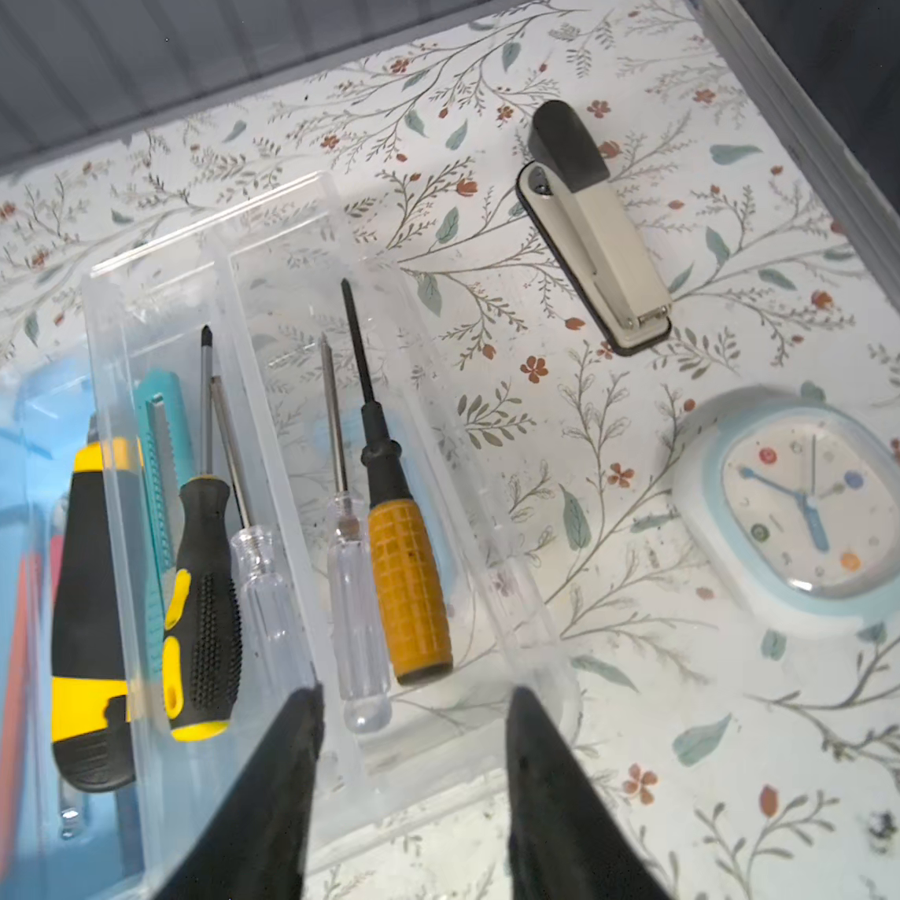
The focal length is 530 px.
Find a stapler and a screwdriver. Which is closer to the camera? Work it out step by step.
Stapler: pixel (579, 216), depth ≈ 32.2 cm
Screwdriver: pixel (201, 622), depth ≈ 17.6 cm
Comparison: 17.6 < 32.2
Answer: screwdriver
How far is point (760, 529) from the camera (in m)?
0.253
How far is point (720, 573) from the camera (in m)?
0.258
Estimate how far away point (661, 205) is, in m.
0.362
